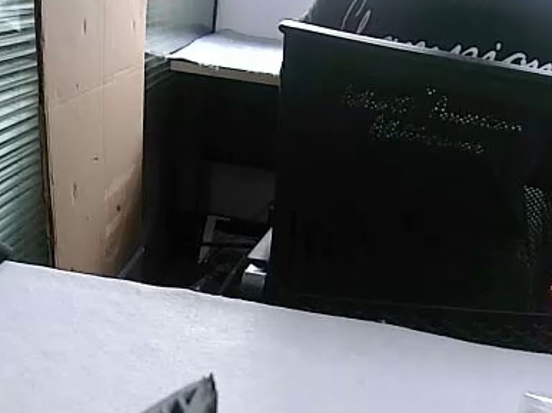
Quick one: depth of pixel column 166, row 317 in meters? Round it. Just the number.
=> 0.50
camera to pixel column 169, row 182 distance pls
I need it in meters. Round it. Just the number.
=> 1.78
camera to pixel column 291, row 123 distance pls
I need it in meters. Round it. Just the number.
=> 0.62
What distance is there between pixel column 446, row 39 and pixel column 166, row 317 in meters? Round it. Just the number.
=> 0.57
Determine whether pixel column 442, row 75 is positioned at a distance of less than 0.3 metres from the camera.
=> No.
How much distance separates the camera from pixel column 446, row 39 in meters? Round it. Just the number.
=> 0.87
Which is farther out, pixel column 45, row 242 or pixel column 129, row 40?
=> pixel column 129, row 40
